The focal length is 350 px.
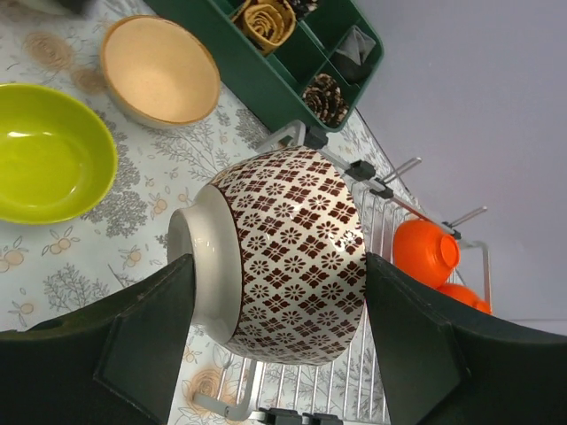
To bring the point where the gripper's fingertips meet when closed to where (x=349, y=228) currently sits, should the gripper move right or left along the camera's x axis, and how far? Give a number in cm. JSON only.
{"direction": "right", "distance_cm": 2.7}

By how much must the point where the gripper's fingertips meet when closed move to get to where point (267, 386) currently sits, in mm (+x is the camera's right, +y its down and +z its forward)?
(-18, 173, 241)

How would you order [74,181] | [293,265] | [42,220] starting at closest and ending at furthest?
[293,265]
[42,220]
[74,181]

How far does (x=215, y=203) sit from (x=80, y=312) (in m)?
0.071

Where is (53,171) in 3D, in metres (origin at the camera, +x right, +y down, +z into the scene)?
(-0.202, -0.040, 0.302)

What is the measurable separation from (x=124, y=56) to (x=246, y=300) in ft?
1.012

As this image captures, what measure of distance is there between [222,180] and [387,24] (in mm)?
490

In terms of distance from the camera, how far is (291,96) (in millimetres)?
396

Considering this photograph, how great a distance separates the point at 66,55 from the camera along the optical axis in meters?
0.338

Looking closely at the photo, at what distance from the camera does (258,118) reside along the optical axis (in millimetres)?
464

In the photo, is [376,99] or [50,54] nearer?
[50,54]

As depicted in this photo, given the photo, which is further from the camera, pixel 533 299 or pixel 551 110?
pixel 533 299

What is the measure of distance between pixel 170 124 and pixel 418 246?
35.7 centimetres

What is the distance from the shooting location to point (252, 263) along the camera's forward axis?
0.132 m

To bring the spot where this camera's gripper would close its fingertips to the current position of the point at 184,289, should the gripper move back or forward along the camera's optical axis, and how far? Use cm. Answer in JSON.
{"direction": "back", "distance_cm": 2.2}

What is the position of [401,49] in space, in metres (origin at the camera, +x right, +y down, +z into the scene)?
(0.180, -0.256, 0.528)

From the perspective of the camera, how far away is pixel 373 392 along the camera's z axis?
484 millimetres

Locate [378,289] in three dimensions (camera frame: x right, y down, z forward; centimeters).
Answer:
(3.4, 2.6, 12.4)

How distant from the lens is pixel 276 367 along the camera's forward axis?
40.2 cm

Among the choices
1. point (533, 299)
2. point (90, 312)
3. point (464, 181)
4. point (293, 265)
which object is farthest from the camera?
point (533, 299)

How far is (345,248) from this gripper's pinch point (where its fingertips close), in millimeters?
29

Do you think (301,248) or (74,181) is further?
(74,181)

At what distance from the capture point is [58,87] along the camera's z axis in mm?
328

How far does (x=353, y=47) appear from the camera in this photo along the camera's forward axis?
0.509 meters

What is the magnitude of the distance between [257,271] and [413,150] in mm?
560

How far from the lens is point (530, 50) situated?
0.440m

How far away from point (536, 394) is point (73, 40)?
0.435m
